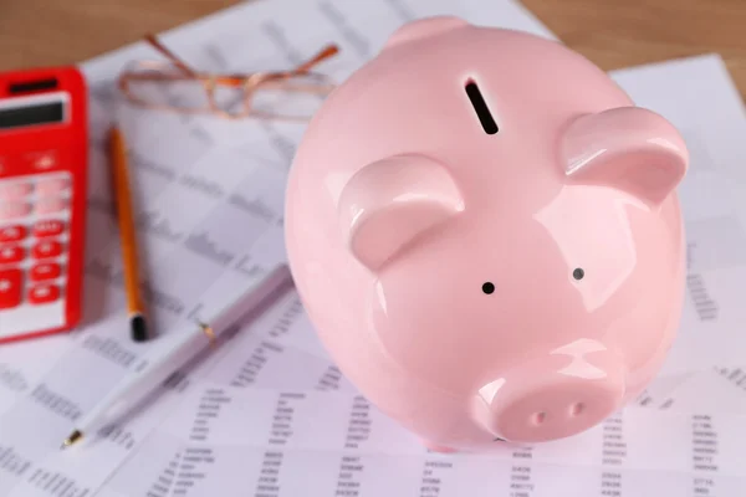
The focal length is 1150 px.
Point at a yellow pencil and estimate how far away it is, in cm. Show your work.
Location: (127, 239)
Edge pixels: (115, 127), (139, 341)
Size in pixels = √((139 − 115)² + (341 − 127)²) = 215 px
Real size ≈ 10.3 cm
Depth = focal length × real size ÷ size in pixels = 1150 × 10.3 ÷ 215 = 55.1 cm
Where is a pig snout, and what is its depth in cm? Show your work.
Location: (552, 395)
Edge pixels: (475, 420), (624, 370)
Size in pixels = √((624 − 475)² + (420 − 370)²) = 157 px
Real size ≈ 5.2 cm
Depth = focal length × real size ÷ size in pixels = 1150 × 5.2 ÷ 157 = 38.1 cm
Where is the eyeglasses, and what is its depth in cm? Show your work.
Location: (225, 87)
Edge pixels: (118, 85), (330, 90)
Size in pixels = √((330 − 118)² + (90 − 85)²) = 212 px
Real size ≈ 11.4 cm
Depth = focal length × real size ÷ size in pixels = 1150 × 11.4 ÷ 212 = 61.8 cm
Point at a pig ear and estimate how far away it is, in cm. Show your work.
Location: (394, 205)
Edge pixels: (345, 239), (448, 172)
Size in pixels = √((448 − 345)² + (239 − 172)²) = 123 px
Real size ≈ 3.9 cm
Depth = focal length × real size ÷ size in pixels = 1150 × 3.9 ÷ 123 = 36.5 cm
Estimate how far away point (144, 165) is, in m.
0.589
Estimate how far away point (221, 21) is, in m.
0.649
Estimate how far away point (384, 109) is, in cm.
40.3
